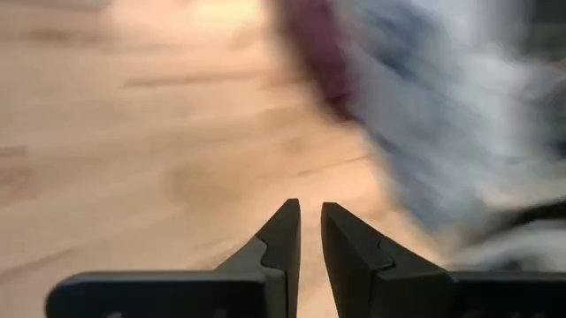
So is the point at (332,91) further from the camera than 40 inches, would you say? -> nope
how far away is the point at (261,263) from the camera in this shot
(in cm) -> about 6.1 centimetres
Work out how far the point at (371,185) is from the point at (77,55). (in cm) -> about 36.4 centimetres
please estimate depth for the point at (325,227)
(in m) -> about 0.097 metres
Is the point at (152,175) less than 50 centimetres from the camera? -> yep
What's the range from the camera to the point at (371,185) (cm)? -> about 39.7 centimetres
